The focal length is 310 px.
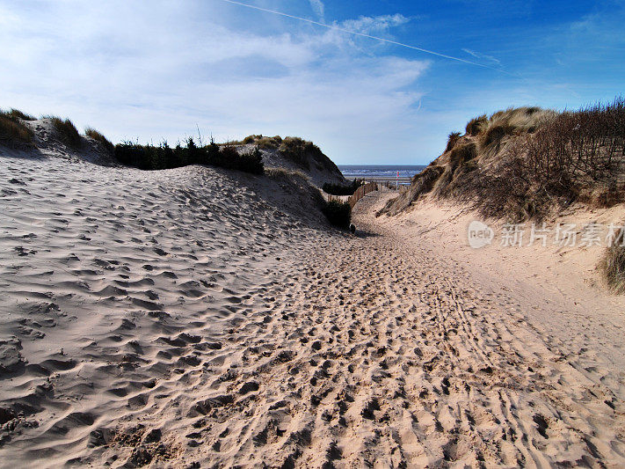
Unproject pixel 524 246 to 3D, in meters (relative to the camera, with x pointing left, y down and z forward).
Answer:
(-6.05, 0.35, 8.86)

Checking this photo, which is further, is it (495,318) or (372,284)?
(372,284)

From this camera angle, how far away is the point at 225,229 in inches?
327

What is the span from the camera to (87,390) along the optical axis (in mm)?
2451

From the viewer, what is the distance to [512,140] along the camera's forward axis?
42.2 ft

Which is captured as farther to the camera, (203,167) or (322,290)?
(203,167)

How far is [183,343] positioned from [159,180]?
297 inches

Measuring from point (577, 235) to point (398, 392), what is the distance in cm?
765

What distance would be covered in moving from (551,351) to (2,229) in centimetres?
732

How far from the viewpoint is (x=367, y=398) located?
9.57 feet

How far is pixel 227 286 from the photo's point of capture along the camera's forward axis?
5181 mm

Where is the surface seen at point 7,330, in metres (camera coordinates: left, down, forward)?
(2.56, 0.80, 2.58)

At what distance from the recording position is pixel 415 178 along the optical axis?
1701cm

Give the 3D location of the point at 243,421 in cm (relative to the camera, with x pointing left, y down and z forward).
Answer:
(57, 153, 253)

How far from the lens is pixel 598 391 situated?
3230 mm

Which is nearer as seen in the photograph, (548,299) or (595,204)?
(548,299)

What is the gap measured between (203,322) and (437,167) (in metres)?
15.1

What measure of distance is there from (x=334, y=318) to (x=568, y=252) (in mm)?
6614

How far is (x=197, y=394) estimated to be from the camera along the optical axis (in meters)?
2.75

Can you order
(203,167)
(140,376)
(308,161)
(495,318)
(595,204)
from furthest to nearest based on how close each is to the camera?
(308,161) > (203,167) > (595,204) > (495,318) > (140,376)

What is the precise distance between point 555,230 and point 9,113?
22.0m

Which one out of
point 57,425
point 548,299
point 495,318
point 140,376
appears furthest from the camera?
point 548,299

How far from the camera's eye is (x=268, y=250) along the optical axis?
803cm
